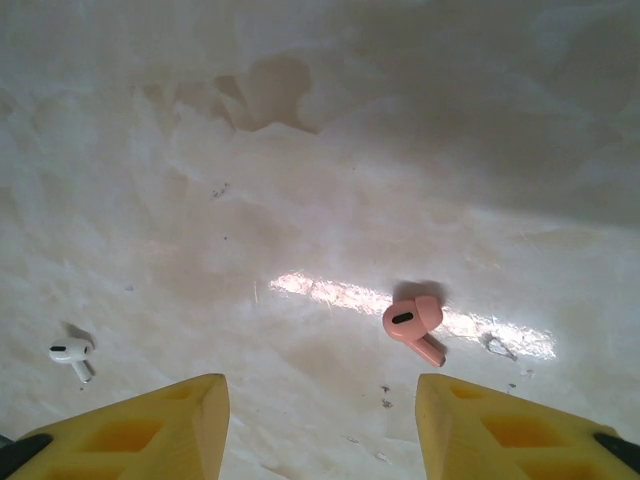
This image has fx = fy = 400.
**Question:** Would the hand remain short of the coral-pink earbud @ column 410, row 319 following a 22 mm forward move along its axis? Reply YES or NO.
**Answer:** YES

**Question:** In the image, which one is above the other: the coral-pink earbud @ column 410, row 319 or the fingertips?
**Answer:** the coral-pink earbud @ column 410, row 319

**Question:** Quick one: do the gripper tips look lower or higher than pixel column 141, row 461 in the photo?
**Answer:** higher

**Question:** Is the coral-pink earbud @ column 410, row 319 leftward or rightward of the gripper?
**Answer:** right

